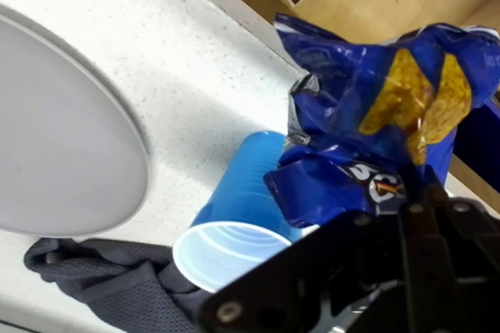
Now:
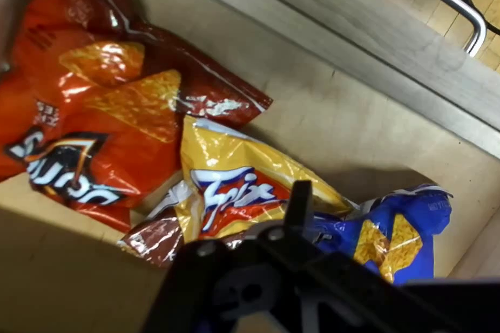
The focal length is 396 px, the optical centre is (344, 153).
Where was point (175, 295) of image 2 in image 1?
on the gripper
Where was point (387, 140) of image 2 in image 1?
out of view
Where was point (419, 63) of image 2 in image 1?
out of view
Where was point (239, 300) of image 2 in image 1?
on the gripper
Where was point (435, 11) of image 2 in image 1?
out of view
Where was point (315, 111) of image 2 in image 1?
out of view
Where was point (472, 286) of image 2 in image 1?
on the gripper
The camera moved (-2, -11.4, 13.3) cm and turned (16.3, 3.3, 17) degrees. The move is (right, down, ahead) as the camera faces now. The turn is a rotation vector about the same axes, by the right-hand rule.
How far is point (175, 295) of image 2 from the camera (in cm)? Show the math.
Match in image 1: it moves with the camera, so can't triangulate
Depth by eye ~ 9.1 cm
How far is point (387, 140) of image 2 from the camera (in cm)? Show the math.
Match in image 1: out of view, so can't triangulate
Depth by eye ~ 29.0 cm
